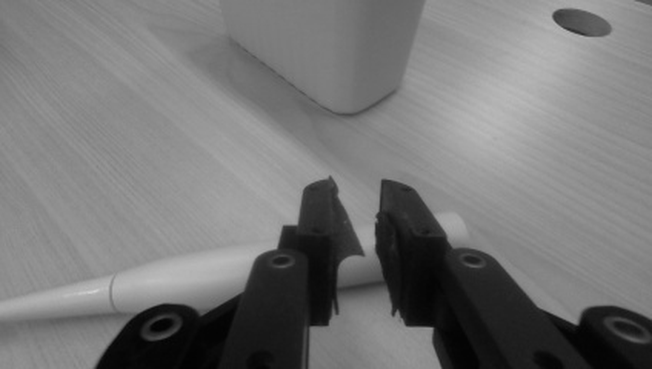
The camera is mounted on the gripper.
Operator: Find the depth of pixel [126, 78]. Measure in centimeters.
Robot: Approximately 23.5 cm
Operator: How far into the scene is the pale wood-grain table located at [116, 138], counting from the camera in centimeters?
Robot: Approximately 20.2 cm
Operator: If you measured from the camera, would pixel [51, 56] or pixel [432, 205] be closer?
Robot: Pixel [432, 205]
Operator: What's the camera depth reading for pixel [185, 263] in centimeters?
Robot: Approximately 14.1 cm
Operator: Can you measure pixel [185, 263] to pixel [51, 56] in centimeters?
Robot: Approximately 21.8 cm
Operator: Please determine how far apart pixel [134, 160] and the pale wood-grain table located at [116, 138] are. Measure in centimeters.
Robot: Approximately 2.3 cm
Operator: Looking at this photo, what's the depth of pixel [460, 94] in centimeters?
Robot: Approximately 23.7 cm
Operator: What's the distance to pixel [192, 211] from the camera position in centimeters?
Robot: Approximately 17.6 cm
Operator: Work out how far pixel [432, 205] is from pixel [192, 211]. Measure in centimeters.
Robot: Approximately 12.9 cm
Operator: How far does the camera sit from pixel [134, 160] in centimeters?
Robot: Approximately 19.4 cm
